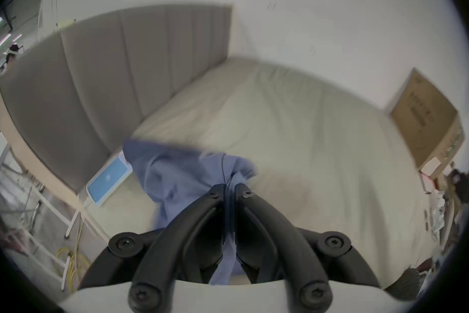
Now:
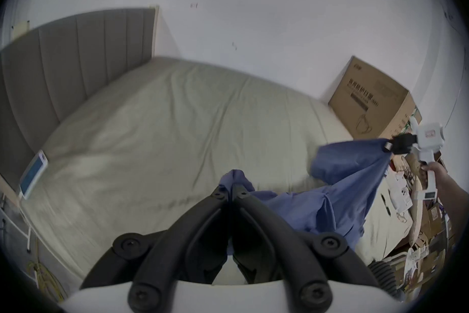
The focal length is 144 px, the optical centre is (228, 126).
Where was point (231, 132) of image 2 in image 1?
[331, 142]
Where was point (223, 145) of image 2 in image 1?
[329, 154]
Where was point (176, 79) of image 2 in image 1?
[266, 82]
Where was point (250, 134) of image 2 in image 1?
[344, 145]
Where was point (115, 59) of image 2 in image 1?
[200, 55]
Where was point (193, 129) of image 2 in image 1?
[302, 137]
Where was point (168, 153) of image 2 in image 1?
[288, 160]
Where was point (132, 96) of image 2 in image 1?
[229, 96]
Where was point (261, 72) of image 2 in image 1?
[335, 79]
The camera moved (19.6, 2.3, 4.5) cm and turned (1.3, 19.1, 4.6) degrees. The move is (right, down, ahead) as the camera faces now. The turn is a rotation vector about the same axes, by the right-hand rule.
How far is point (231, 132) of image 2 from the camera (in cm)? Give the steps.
Match in image 1: (331, 142)
Lens distortion: too large to triangulate
Depth ≈ 46.4 cm
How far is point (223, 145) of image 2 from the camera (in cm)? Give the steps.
Match in image 1: (329, 154)
Lens distortion: too large to triangulate
Depth ≈ 41.4 cm
